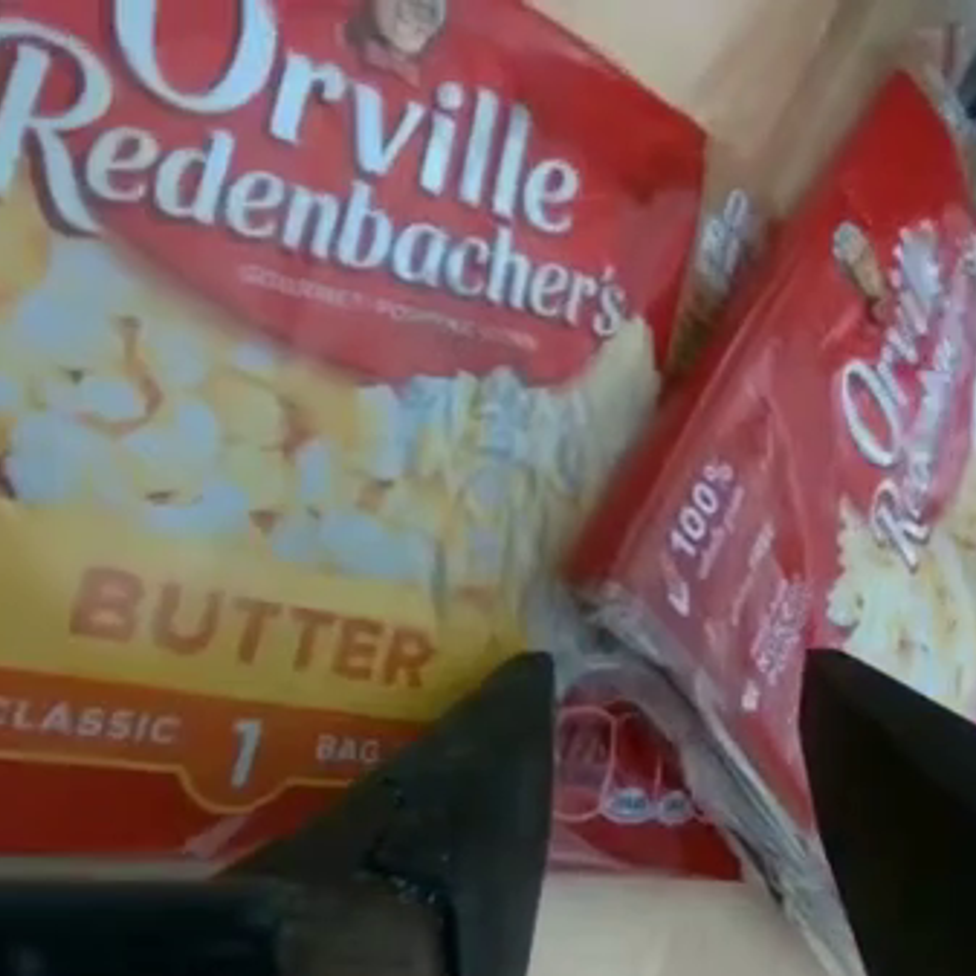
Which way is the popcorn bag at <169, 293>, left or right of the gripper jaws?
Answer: Left.
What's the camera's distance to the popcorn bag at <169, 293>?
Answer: Approx. 95 mm.
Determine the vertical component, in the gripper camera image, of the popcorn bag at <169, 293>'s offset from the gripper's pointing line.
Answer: 44 mm up.
